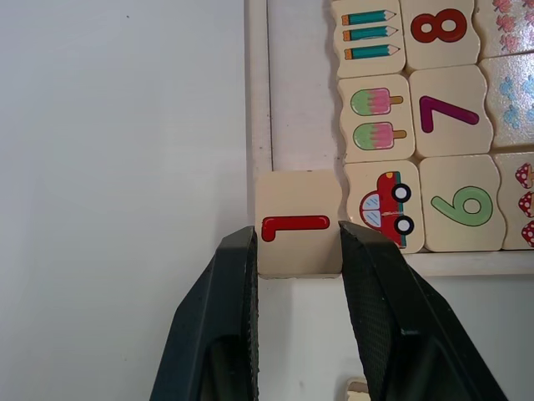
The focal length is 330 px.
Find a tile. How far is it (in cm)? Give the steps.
Position in the image: (464, 220)
Edges: (458, 156), (466, 250)
Size in the image = √((466 - 458)² + (250 - 156)²) = 94 px
Real size ≈ 3.6 cm
Depth = focal length × real size / size in the image = 330 × 3.6 / 94 = 12.6 cm
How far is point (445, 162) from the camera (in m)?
0.13
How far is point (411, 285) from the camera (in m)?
0.07
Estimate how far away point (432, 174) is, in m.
0.13
